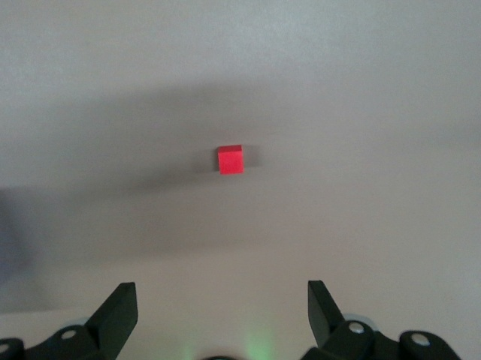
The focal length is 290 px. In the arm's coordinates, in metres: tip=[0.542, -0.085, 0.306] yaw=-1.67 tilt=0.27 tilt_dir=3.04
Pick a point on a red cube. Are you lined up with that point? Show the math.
Red cube: at (231, 160)
Going straight down, the gripper lands at: (232, 149)
Gap right in the image ≈ -0.001 m
Gap up in the image ≈ -0.013 m
Image right, in the arm's axes = (cos(yaw), sin(yaw)) = (cos(-1.67), sin(-1.67)) = (-0.099, -0.995)
Image up, in the arm's axes = (-sin(yaw), cos(yaw)) = (0.995, -0.099)
Move = gap right × image right + gap up × image up = -0.001 × (-0.099, -0.995) + (-0.013) × (0.995, -0.099) = (-0.013, 0.002) m
New position = tip + move = (0.542, -0.085) + (-0.013, 0.002) = (0.529, -0.083) m
Length of the move = √((-0.013)² + 0.002²) = 0.013 m
Lined up (within 0.02 m)? 0.013 < 0.02, so yes
